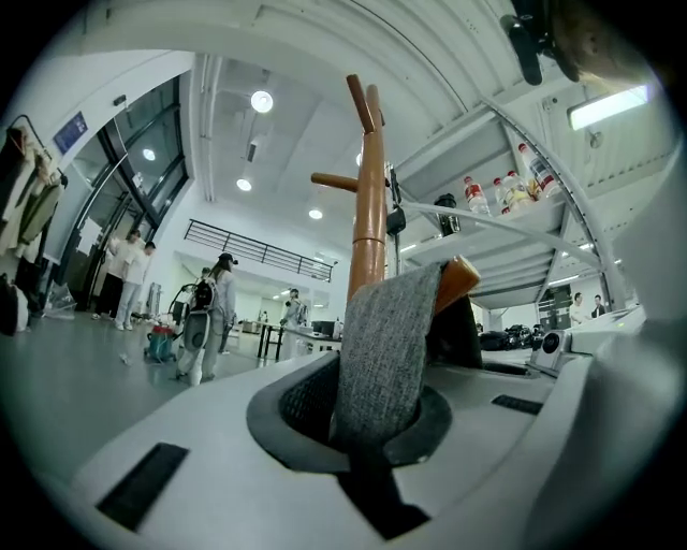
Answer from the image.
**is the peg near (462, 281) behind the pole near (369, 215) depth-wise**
No

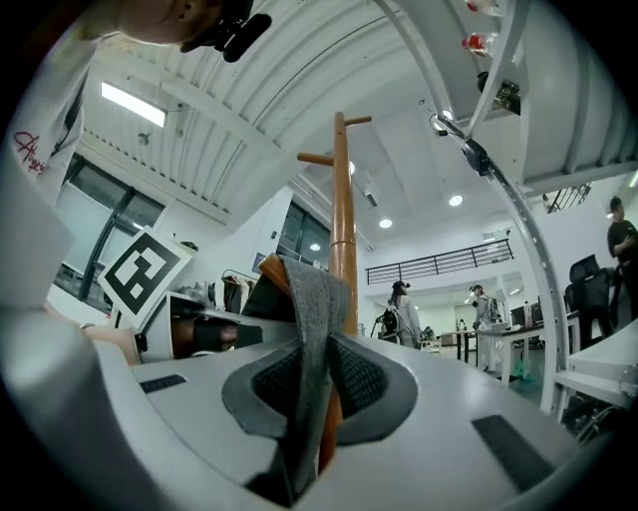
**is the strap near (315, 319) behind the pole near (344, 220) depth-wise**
No

